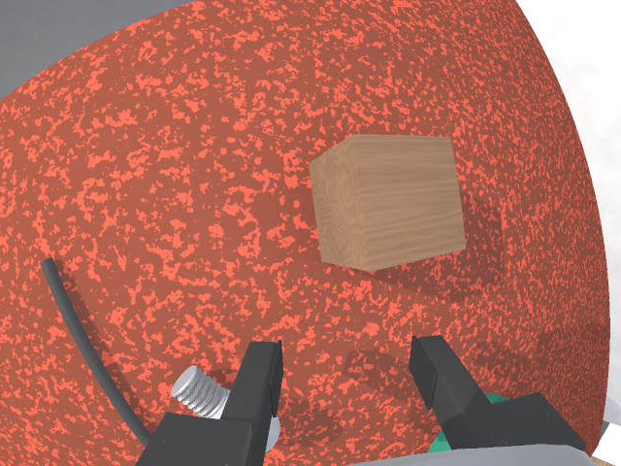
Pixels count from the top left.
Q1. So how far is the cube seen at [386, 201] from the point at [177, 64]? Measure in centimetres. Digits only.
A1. 11.2

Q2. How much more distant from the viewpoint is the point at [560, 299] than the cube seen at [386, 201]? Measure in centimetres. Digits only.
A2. 11.5

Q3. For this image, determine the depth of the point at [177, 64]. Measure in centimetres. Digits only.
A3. 12.3

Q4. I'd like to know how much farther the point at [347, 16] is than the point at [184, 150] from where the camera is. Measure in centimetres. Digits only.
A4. 2.7

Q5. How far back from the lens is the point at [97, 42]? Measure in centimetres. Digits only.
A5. 11.0

